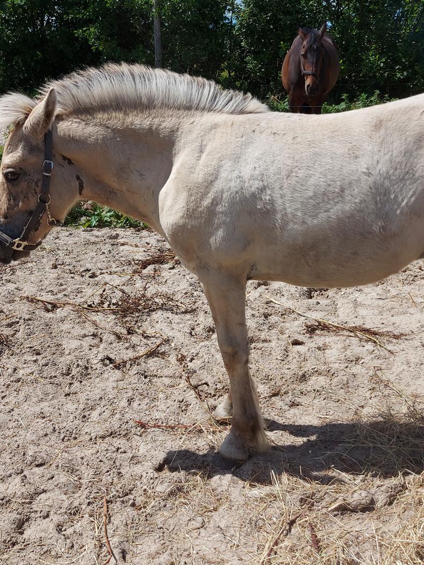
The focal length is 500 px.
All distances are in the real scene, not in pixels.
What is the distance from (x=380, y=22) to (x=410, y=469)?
13861mm

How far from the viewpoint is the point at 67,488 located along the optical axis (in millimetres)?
2803

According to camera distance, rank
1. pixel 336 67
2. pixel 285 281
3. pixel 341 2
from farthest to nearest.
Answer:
pixel 341 2, pixel 336 67, pixel 285 281

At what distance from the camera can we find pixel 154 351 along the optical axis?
4.13 metres

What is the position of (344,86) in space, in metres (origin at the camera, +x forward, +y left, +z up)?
(14.06, -3.63, 5.39)

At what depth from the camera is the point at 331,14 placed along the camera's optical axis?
1434 centimetres

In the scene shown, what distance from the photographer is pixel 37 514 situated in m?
2.62

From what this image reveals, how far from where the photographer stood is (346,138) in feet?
8.52

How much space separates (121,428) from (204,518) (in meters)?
0.91

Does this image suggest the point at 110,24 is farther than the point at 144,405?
Yes

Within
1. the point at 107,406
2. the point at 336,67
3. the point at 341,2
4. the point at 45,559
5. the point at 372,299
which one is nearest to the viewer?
the point at 45,559

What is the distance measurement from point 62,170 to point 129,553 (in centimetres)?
216

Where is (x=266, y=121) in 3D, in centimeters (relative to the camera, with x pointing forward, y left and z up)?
(286, -31, 91)

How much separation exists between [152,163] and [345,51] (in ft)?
43.7

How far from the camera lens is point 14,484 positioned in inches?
111

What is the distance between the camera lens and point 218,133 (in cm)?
285

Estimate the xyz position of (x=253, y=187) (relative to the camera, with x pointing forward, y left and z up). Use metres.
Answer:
(2.63, -0.21, 0.49)

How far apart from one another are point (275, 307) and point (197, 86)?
233cm

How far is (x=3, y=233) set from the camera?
306 cm

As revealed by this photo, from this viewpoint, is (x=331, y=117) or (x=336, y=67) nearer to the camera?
(x=331, y=117)

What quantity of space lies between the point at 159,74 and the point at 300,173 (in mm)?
1166

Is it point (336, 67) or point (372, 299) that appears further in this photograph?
point (336, 67)

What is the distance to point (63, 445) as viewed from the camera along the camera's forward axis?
3.13 m
